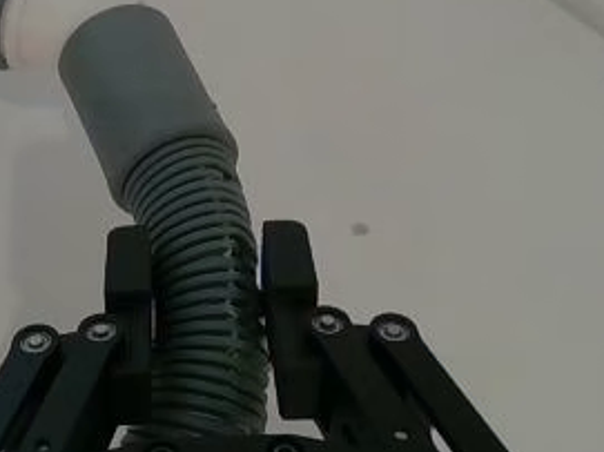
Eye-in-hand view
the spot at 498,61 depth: 34.0 cm
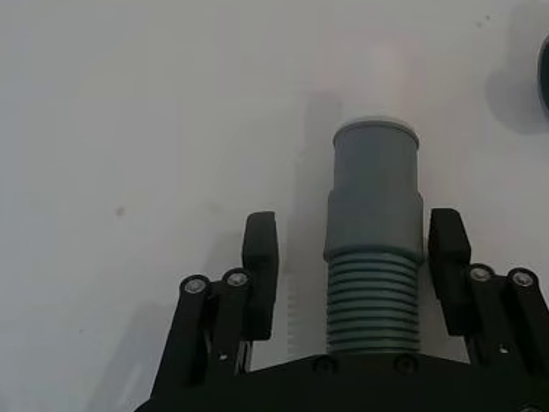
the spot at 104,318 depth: 17.7 cm
